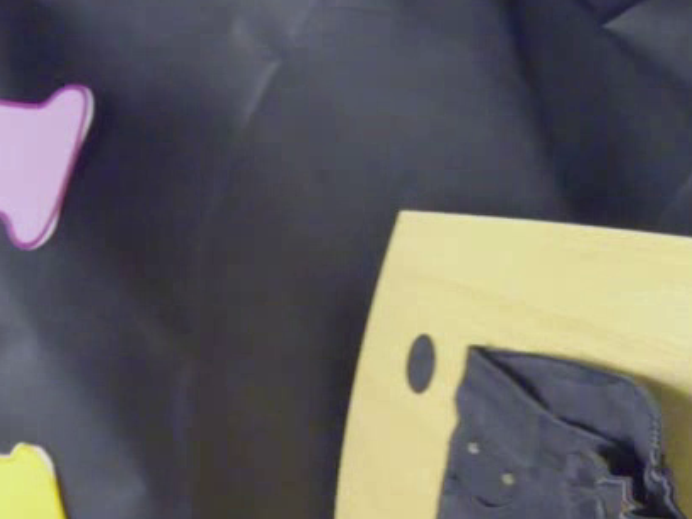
farther from camera (the black cloth wall at (312, 48) vs the jeans at (516, 506)):
the black cloth wall
camera range to point (438, 462):
44 cm
distance from point (340, 170) to the jeans at (516, 506):
47 cm
Euclidean the black cloth wall at (312, 48)–point (341, 92):
7 cm
closest to lens, point (217, 187) or point (682, 333):
point (682, 333)
deeper object, point (341, 92) vs point (491, 423):
point (341, 92)
